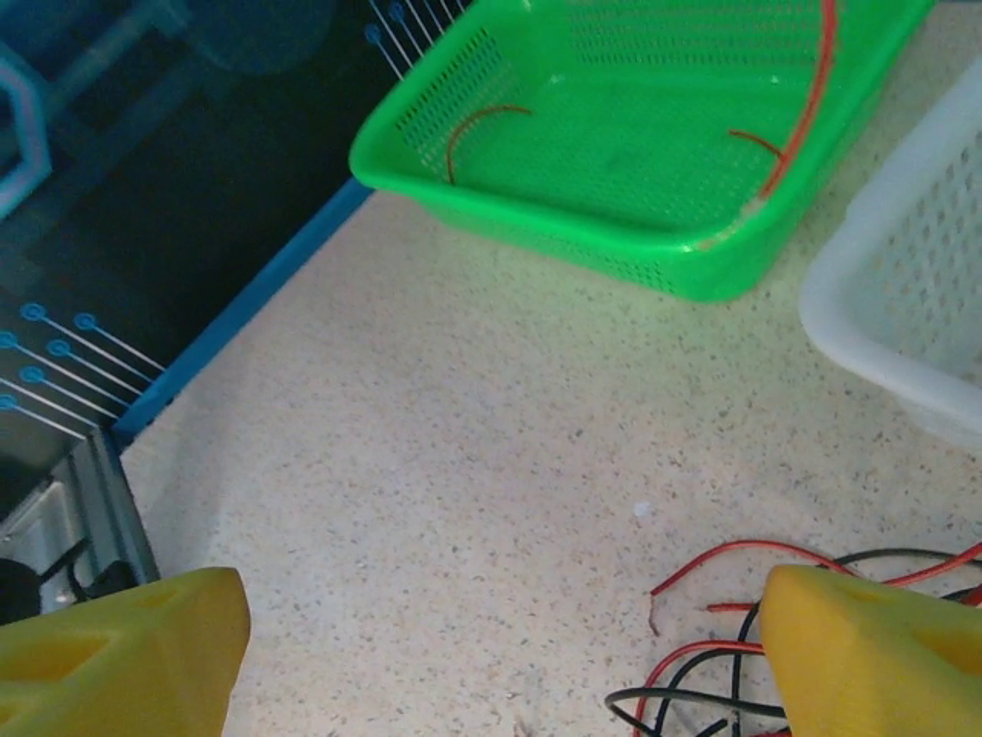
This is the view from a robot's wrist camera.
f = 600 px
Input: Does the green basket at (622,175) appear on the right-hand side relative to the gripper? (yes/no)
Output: Yes
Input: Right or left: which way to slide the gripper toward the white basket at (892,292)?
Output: Right
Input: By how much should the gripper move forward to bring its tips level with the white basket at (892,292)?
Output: 17.6 cm
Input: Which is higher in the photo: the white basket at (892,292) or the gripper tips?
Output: The white basket at (892,292)
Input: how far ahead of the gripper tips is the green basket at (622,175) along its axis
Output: 42.2 cm
